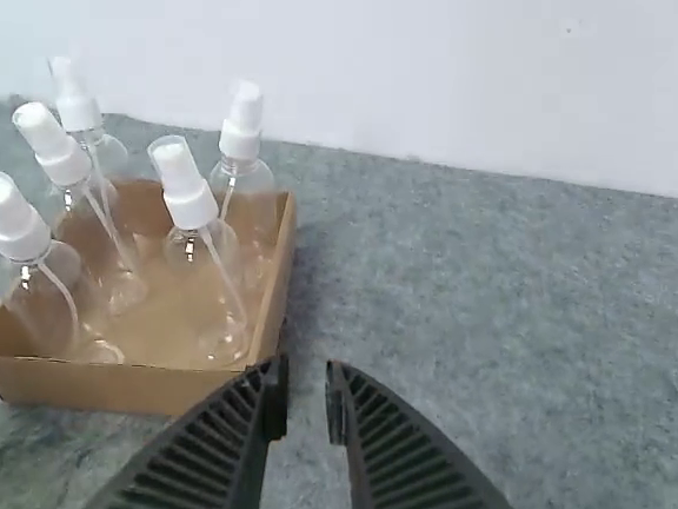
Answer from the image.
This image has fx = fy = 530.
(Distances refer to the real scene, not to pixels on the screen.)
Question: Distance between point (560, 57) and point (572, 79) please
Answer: 2.2cm

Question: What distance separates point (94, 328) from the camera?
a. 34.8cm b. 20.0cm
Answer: a

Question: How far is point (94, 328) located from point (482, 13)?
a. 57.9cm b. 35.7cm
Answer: b

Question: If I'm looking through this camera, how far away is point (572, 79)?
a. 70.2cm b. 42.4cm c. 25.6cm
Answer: b

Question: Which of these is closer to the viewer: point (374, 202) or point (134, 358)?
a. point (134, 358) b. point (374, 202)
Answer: a

